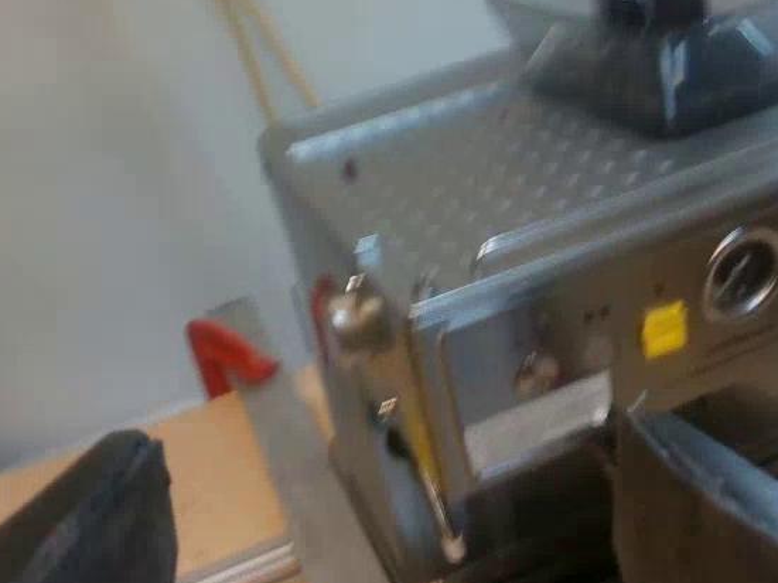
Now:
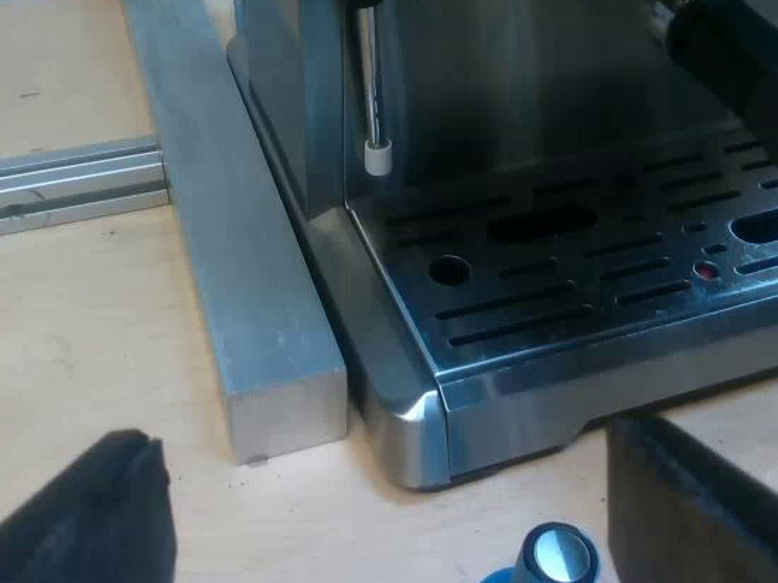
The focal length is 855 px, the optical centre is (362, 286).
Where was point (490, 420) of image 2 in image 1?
out of view
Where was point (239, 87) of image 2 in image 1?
[343, 484]
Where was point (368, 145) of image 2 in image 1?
[446, 539]
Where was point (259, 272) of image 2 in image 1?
out of view
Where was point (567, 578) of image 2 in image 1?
out of view
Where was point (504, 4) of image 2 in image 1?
hidden
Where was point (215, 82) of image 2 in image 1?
[326, 482]
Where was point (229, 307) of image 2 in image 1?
out of view
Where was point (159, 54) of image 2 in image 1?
[281, 464]
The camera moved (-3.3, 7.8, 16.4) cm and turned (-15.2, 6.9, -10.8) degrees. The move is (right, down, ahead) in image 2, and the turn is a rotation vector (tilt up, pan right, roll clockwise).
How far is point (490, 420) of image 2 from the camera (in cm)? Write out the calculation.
Match in image 1: out of view, so can't triangulate
Estimated depth ≈ 34.7 cm
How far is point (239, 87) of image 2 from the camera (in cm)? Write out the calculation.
Match in image 1: (343, 484)
Lens distortion: small
Without the rotation = (343, 484) rotated by (15.2, -6.9, 10.8) degrees = (226, 239)
Parallax in y = 239 - 87 = 152 px
Pixels from centre = 239 - 286 = -47 px
Depth = (focal length · move down - pixels from centre · move ahead) / parallax = (855 · 7.8 - (-47) · 16.4) / 152 = (6669 - (-770.8)) / 152 = 7439.8 / 152 = 48.9 cm
